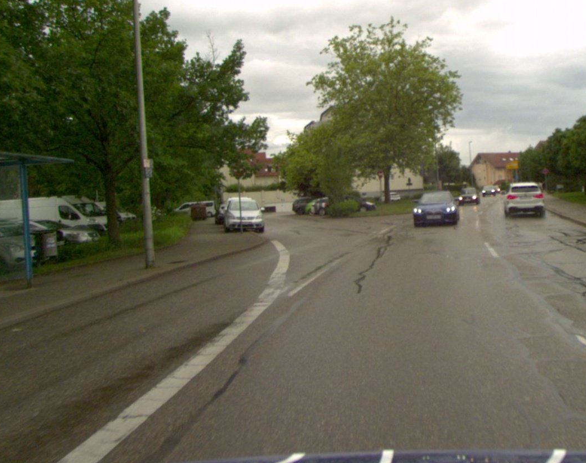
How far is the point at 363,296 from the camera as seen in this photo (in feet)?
26.5

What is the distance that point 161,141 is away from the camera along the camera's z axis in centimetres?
1721

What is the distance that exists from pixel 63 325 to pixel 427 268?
6.50m

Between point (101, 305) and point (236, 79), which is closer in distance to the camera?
point (101, 305)

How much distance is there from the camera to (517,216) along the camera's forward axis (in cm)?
2398

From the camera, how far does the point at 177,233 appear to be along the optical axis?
22114mm

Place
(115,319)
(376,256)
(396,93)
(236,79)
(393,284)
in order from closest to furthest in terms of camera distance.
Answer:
(115,319), (393,284), (376,256), (236,79), (396,93)

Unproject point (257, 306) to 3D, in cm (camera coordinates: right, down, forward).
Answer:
(-44, 111, 801)

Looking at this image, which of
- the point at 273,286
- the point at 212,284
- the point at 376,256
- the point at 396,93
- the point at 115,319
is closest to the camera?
the point at 115,319

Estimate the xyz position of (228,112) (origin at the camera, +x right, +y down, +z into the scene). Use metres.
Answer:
(-1.89, -3.85, 16.82)

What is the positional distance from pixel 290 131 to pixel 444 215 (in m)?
36.1

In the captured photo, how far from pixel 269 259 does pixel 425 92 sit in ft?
116

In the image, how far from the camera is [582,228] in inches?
637

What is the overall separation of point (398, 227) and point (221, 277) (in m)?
12.9

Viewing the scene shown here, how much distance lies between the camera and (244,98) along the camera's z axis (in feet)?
53.8

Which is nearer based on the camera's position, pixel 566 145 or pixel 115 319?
pixel 115 319

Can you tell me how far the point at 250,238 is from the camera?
19.8m

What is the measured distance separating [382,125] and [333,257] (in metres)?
32.4

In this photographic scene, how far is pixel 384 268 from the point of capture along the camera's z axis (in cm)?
1077

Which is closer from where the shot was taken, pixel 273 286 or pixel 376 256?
pixel 273 286

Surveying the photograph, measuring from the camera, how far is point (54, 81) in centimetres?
1251

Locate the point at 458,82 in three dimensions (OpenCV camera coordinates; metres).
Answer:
(15.58, -13.84, 44.42)

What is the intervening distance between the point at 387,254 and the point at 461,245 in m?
2.44
